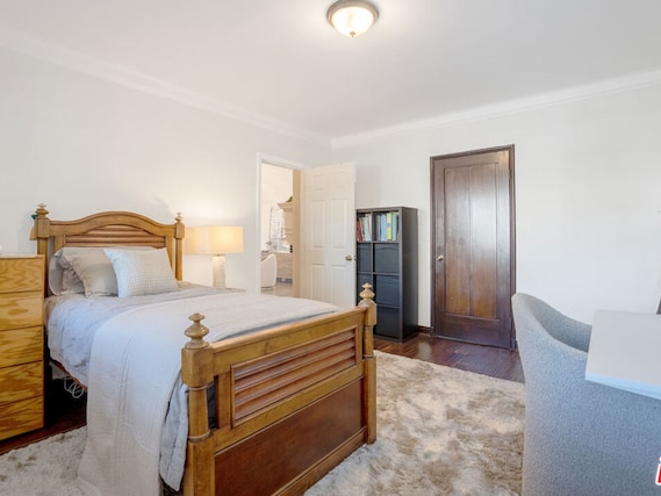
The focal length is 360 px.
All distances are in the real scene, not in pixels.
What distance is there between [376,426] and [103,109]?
3172mm

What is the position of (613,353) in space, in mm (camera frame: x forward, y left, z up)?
(1101, -878, -327)

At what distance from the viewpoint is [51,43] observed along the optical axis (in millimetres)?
2707

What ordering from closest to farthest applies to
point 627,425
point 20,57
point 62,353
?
point 627,425
point 62,353
point 20,57

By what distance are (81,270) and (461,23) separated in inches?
120

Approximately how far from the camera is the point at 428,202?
4336 millimetres

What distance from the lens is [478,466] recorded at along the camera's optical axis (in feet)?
5.83

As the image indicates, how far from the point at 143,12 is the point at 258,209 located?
2.18 meters

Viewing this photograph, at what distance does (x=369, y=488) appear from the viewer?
164 cm

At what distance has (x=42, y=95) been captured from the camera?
2.73m

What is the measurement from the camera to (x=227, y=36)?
258 centimetres

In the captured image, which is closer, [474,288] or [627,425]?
[627,425]

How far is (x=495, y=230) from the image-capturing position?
3869mm

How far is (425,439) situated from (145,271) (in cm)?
210

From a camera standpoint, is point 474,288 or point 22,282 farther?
point 474,288

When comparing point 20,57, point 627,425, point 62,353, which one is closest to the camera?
point 627,425

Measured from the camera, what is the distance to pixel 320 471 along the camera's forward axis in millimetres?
1680

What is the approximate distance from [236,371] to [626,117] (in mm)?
3866

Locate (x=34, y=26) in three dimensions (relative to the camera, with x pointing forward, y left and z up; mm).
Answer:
(2501, 1988, 1491)

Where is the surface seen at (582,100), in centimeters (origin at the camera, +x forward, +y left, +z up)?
(337, -239, 139)

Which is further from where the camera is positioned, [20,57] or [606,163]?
[606,163]

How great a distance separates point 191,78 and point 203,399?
2.95 m

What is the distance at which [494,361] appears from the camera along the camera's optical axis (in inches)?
132
